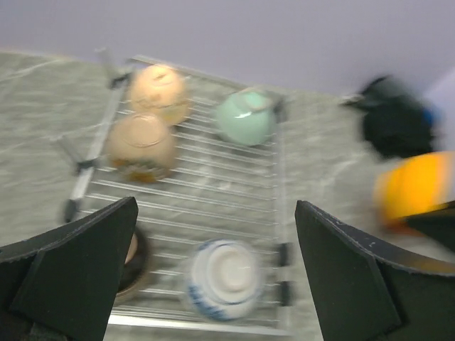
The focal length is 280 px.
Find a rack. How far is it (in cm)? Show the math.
Pixel: (223, 192)
Opposite edges: (70, 196), (284, 190)
Span in pixels = sqrt((284 - 70)^2 + (196 - 190)^2) = 214 px
True span ≈ 37.4 cm
Distance = focal length * true span / span in pixels = 280 * 37.4 / 214 = 48.9 cm
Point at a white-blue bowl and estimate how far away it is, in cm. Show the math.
Pixel: (223, 283)
Opposite edges: (223, 239), (223, 320)
Span in pixels = 320 - 239 = 81 px
True span ≈ 9.9 cm
Distance = focal length * true span / span in pixels = 280 * 9.9 / 81 = 34.2 cm
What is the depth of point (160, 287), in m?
0.402
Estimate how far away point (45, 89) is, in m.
0.515
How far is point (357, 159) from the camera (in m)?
0.648
